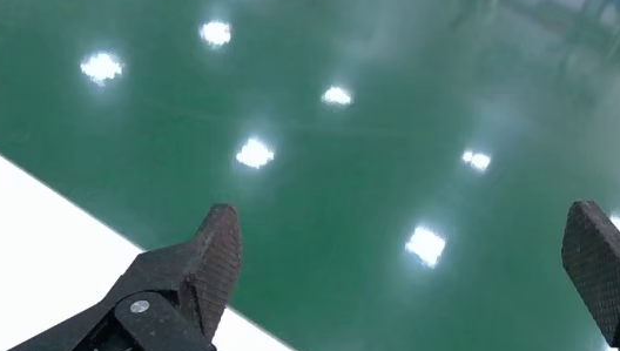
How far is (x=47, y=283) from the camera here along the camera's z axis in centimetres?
51.8

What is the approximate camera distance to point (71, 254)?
54.8 cm

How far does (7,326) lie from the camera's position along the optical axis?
49.3cm

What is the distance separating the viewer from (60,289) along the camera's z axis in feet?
1.693

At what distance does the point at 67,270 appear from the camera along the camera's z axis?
0.532 m

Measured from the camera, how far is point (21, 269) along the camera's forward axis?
525 mm
